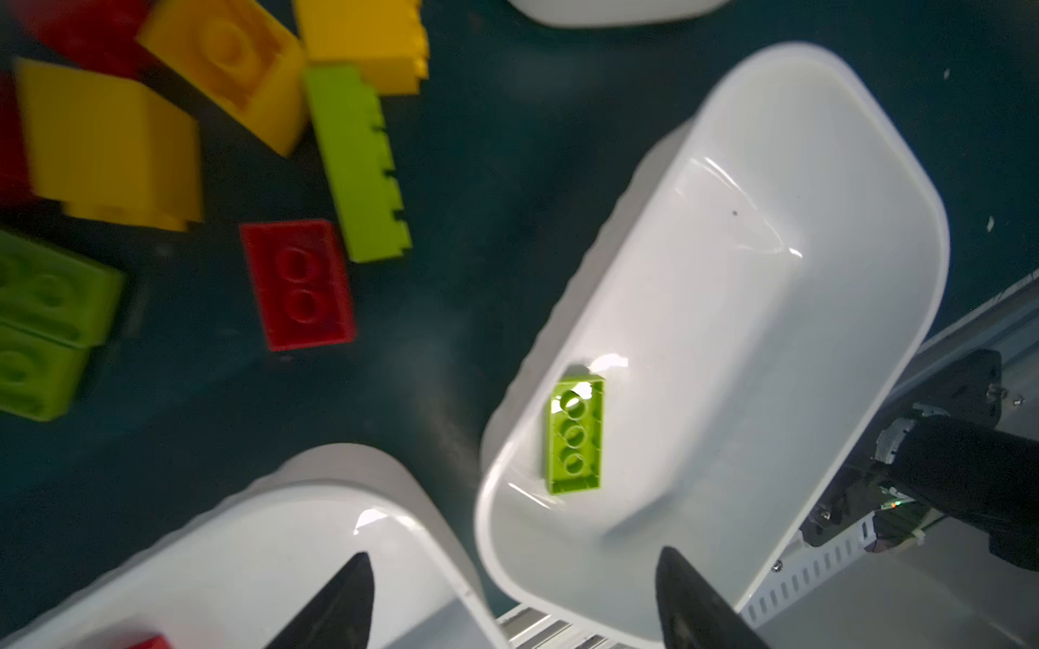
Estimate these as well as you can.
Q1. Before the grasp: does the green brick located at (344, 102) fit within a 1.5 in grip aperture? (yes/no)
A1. Yes.

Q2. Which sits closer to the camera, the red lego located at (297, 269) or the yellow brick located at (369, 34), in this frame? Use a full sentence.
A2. Of the yellow brick located at (369, 34) and the red lego located at (297, 269), the one nearer the lens is the yellow brick.

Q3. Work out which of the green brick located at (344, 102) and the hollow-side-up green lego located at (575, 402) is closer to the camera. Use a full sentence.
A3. For the green brick located at (344, 102) versus the hollow-side-up green lego located at (575, 402), closer to the camera is the green brick.

